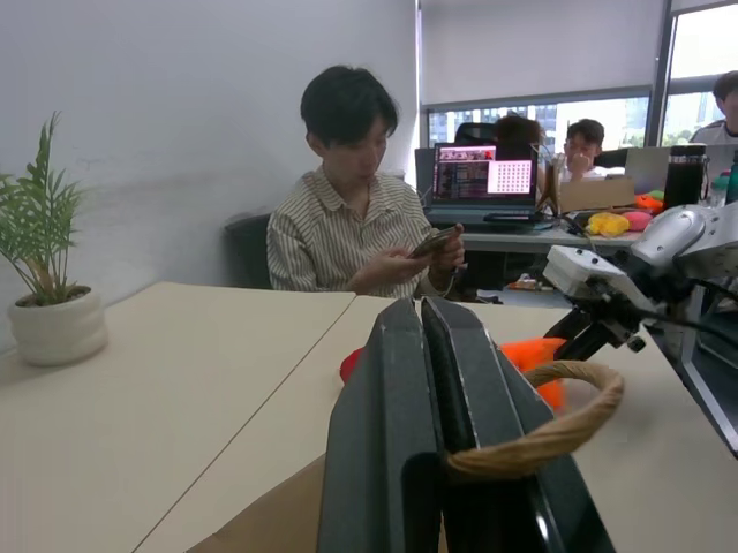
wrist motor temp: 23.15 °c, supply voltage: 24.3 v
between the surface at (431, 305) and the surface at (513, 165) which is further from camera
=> I think the surface at (513, 165).
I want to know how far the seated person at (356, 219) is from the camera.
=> Roughly 104.8 cm from the viewpoint.
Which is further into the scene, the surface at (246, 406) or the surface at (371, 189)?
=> It's the surface at (371, 189).
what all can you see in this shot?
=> a potted plant, a table, people, a phone, laptops, a robot arm, a tan loop handle and some bright orange and red items.
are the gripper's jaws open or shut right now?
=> closed, or very nearly
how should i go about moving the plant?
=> grip the white pot around its sides, keep it upright and avoid pulling on the leaves.
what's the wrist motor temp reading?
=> 23.15 °c
